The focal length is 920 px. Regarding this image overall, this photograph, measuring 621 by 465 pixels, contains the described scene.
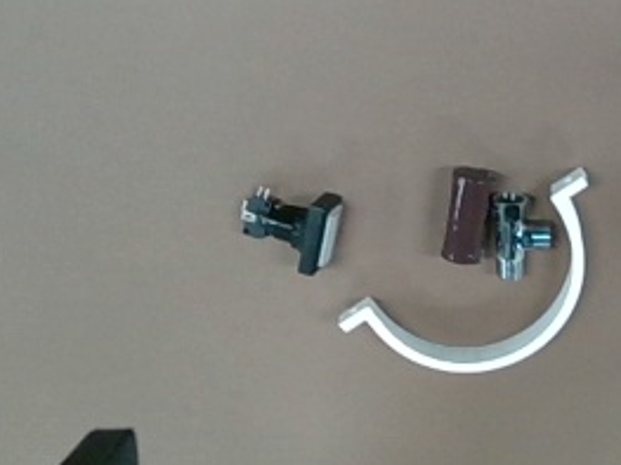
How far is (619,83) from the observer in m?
0.575

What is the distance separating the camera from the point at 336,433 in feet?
2.299

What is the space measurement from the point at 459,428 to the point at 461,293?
10.7 centimetres

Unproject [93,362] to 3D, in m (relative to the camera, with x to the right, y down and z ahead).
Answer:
(-0.154, 0.092, 0.714)

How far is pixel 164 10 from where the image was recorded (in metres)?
0.614

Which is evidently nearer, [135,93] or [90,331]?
[135,93]

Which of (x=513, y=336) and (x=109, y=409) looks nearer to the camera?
(x=513, y=336)

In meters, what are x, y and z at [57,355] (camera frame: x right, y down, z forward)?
(-0.180, 0.087, 0.717)

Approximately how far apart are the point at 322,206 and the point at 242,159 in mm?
68

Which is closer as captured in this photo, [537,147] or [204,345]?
[537,147]

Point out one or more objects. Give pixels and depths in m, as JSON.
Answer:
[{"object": "clip", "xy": [473, 362], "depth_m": 0.645}]

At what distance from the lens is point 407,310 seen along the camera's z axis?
657 millimetres

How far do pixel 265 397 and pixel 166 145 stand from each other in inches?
7.86

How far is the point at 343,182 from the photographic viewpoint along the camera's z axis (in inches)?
24.92

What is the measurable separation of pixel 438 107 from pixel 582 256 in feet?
0.455

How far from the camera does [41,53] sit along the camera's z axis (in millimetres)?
640

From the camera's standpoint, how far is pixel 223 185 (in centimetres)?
64.9

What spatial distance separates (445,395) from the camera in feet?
2.214
